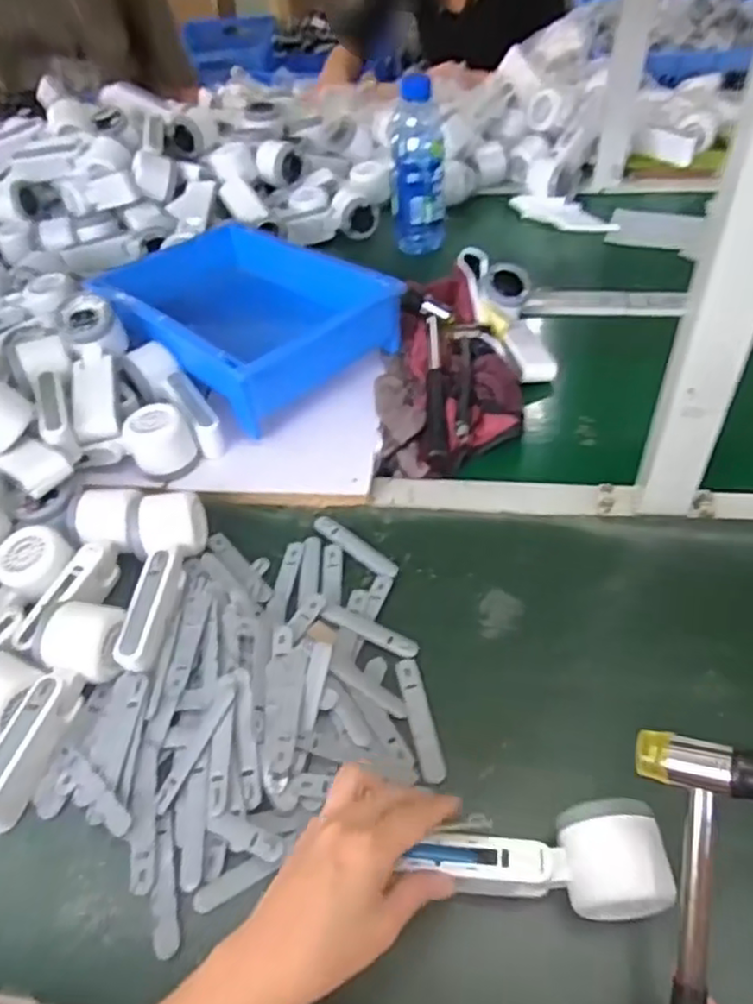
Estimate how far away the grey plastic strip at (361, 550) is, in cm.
60.1
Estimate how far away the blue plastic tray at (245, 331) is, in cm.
75.4
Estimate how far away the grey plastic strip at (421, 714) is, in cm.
49.1
